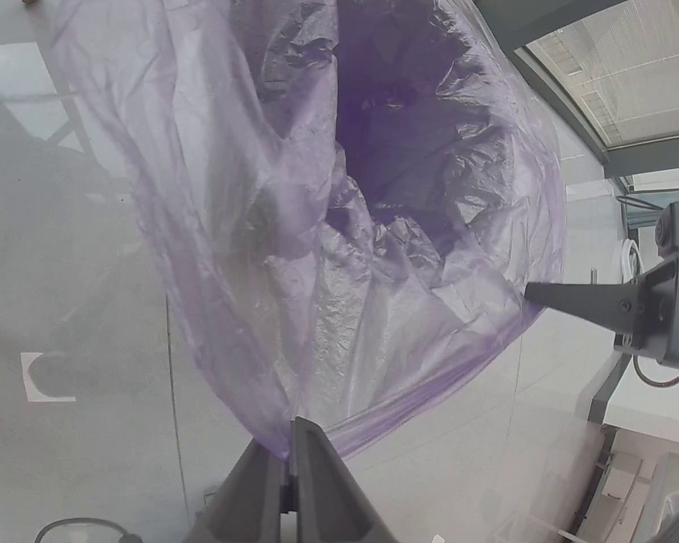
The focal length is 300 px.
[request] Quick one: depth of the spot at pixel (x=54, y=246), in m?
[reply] The depth is 0.216m.
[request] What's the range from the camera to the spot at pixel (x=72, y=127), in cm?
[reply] About 21.9cm from the camera.
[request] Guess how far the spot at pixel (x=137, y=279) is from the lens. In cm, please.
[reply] 26.6cm.
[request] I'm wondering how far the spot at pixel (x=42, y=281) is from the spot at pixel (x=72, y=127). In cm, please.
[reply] Straight line: 17.2cm.
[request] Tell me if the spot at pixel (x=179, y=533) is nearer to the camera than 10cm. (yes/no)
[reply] no
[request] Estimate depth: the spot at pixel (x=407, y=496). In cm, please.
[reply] 51.3cm or so.
